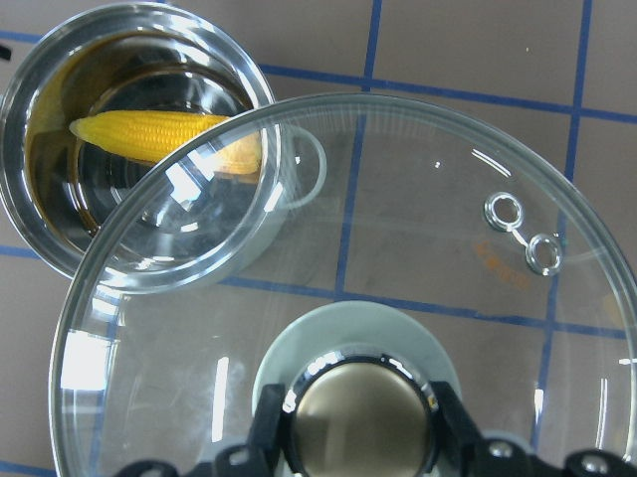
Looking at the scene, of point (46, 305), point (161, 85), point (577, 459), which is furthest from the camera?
point (46, 305)

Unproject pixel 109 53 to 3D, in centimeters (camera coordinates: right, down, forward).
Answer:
(-19.3, -16.4, 41.2)

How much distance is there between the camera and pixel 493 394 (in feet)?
1.568

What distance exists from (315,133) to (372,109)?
0.030 meters

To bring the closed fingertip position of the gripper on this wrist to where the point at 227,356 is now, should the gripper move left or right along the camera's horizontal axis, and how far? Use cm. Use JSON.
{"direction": "left", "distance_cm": 6.1}

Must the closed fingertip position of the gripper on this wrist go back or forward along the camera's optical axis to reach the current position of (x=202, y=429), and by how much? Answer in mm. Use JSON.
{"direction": "forward", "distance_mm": 65}

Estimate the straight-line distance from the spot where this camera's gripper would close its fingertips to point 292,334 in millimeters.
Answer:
34

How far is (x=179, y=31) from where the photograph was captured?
389 mm

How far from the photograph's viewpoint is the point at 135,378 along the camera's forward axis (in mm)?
214

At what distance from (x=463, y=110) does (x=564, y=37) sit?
140 millimetres

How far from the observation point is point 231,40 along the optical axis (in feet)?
1.233

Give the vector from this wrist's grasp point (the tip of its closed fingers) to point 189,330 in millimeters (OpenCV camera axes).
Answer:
(-79, -12, 74)

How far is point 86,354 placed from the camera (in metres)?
0.204

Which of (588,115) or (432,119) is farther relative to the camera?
(588,115)

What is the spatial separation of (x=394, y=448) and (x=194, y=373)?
132 mm

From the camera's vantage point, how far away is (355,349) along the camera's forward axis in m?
0.138

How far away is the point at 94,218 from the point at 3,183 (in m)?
0.087

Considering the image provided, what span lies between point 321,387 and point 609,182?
1.640ft

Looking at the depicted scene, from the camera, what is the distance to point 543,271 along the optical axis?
0.716 ft

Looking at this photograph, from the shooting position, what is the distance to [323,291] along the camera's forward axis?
38.8cm

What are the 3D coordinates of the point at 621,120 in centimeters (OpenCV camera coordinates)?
(32.9, -12.7, 50.7)

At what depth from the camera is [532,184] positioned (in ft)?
0.679

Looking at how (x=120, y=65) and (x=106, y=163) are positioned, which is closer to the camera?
(x=120, y=65)

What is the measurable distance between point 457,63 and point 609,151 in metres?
0.195

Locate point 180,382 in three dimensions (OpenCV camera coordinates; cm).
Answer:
(-7.0, 7.2, 22.5)

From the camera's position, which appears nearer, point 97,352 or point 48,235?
point 97,352

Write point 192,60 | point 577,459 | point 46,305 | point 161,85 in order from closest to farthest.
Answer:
point 577,459 → point 192,60 → point 161,85 → point 46,305
